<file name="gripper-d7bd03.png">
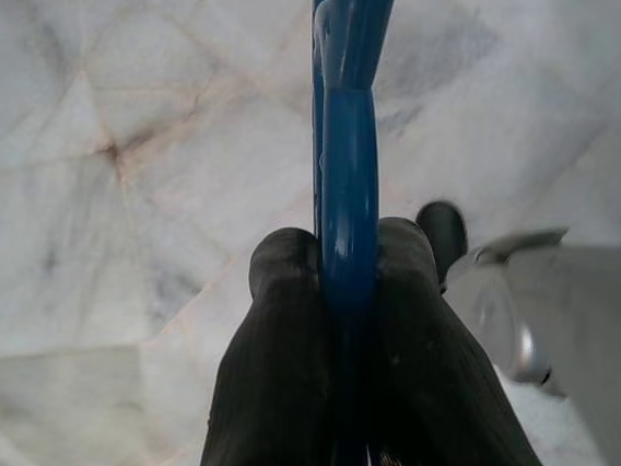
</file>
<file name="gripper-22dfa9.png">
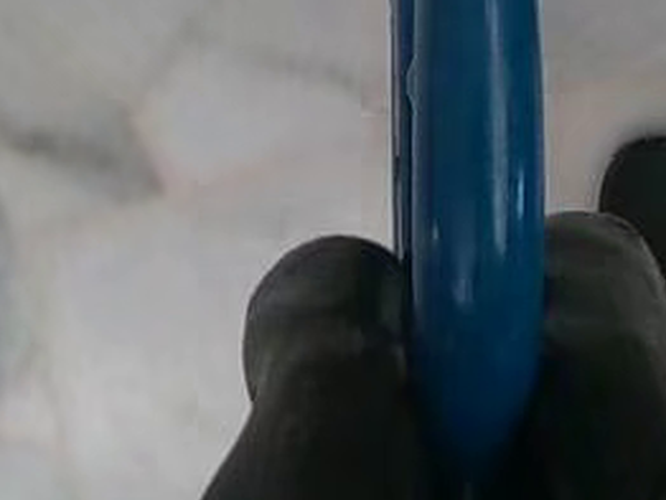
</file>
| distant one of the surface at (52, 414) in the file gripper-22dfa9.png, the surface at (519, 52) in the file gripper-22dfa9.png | the surface at (52, 414) in the file gripper-22dfa9.png |
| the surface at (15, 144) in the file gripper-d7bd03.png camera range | 70cm |
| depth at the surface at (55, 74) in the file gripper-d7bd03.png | 68cm |
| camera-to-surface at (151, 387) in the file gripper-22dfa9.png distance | 65cm |
